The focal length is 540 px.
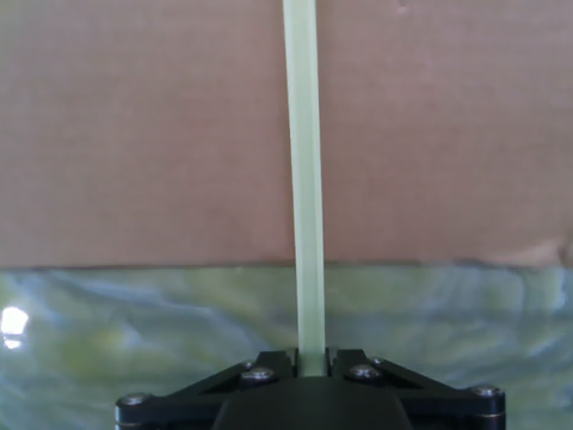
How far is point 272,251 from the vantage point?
0.742ft

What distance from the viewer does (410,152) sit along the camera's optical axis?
203mm

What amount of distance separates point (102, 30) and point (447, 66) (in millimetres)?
115

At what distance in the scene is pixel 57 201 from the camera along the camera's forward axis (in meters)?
0.210

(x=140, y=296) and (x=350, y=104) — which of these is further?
(x=140, y=296)

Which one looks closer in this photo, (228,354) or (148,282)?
(148,282)

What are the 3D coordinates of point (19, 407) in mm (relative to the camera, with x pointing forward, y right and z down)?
(293, -139, 101)

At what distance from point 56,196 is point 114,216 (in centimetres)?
2.1

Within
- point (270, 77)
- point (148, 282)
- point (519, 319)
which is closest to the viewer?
point (270, 77)

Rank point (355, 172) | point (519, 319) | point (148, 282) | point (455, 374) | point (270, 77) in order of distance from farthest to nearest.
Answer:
point (455, 374) > point (519, 319) > point (148, 282) > point (355, 172) > point (270, 77)

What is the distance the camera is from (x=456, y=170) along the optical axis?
20.8cm

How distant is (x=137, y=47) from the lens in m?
0.180

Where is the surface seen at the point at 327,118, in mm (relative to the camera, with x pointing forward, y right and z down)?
(195, 15, -35)

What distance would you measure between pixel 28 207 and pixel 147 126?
5.8 centimetres

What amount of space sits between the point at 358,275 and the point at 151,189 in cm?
10.2

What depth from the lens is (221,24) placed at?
17.7 centimetres

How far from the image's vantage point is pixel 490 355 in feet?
0.931

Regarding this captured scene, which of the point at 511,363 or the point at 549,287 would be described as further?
the point at 511,363

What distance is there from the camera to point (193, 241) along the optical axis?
22.2 cm

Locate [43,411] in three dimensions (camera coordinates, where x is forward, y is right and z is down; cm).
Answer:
(29.6, -12.8, 10.4)

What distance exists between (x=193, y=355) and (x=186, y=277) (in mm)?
50

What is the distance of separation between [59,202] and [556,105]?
0.189m

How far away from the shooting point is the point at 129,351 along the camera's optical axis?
0.895ft
